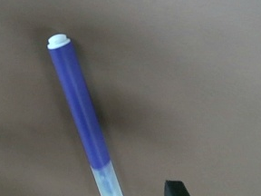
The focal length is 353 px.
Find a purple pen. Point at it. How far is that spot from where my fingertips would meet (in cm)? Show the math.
Where the fingertips would meet: pixel (61, 187), depth ~ 16.4 cm
Purple pen: pixel (82, 116), depth ~ 23.4 cm
Ahead = object depth - fingertip depth = 23.4 - 16.4 = 7.0 cm
Right of the fingertips ~ 1.0 cm
Down from the fingertips ~ -2.1 cm
Straight-line distance = sqrt(ahead**2 + right**2 + down**2) = sqrt(7.0**2 + 1.0**2 + (-2.1)**2) = 7.4 cm
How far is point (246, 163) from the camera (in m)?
0.249
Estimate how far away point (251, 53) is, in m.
0.225
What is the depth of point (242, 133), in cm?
24.2
